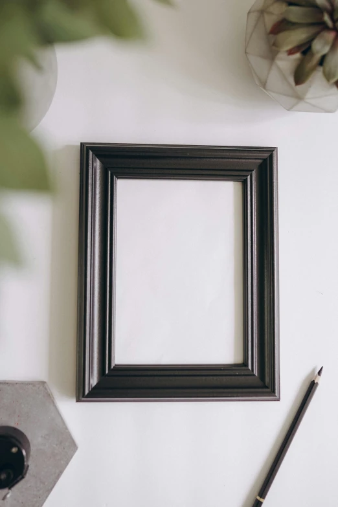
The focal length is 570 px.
Distance of the surface at (70, 296) from the lens (cm)? Tell me briefly.
From where the picture was taken, the surface at (70, 296) is about 52.3 cm away.
Is the succulent leaf @ (296, 36) less than 70 cm from the camera? Yes or no?
Yes
how far away is the beveled frame profile @ (103, 275) from the camera in this shot
Answer in cm. Tell me briefly.
The camera sees the beveled frame profile @ (103, 275) at a depth of 51.6 cm.
distance camera the empty frame opening @ (179, 272)
Answer in cm. Tell me briefly.
From the viewpoint of this photo, the empty frame opening @ (179, 272) is 52.6 cm away.
Less than 30 cm between the lens and the surface at (283, 221)? Yes or no?
No
